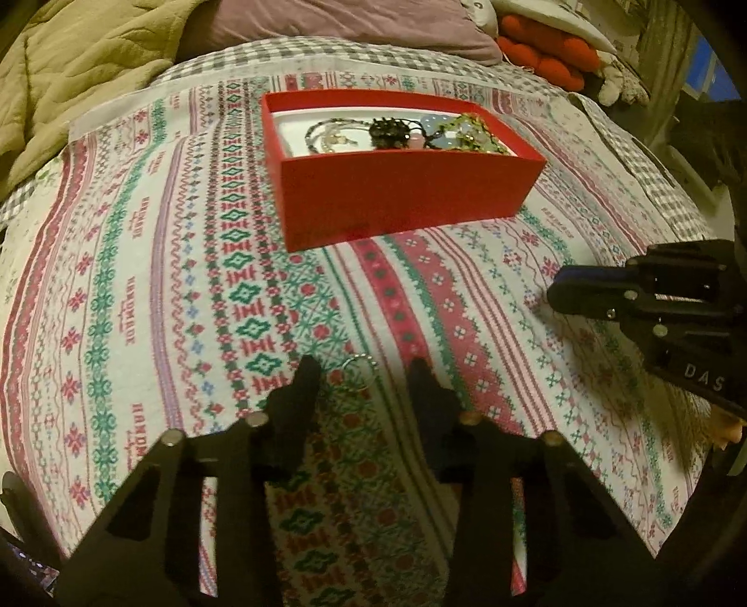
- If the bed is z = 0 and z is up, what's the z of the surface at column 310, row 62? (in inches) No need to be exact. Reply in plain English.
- The surface at column 310, row 62 is 1 inch above the bed.
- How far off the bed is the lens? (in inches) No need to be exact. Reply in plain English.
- The camera is 5 inches above the bed.
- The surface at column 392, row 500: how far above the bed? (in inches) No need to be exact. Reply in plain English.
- Measured up from the bed, the surface at column 392, row 500 is at 0 inches.
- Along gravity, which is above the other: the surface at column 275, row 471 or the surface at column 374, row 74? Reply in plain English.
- Of the surface at column 275, row 471 and the surface at column 374, row 74, the surface at column 275, row 471 is higher.
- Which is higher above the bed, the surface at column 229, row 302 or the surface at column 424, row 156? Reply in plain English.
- The one that's higher is the surface at column 424, row 156.
